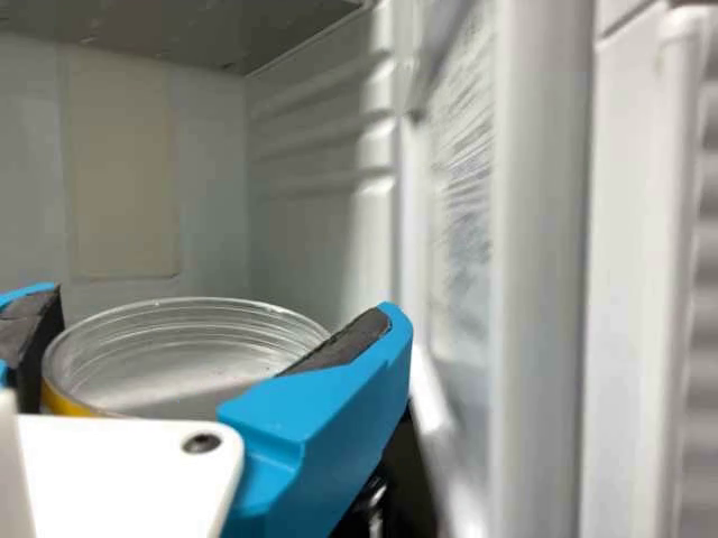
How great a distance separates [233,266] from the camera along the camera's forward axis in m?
0.599

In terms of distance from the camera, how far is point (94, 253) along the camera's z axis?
0.518m

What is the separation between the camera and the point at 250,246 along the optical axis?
1.968 feet

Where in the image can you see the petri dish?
(169, 363)

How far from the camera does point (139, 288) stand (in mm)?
547

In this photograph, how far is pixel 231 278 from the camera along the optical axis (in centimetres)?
59.9
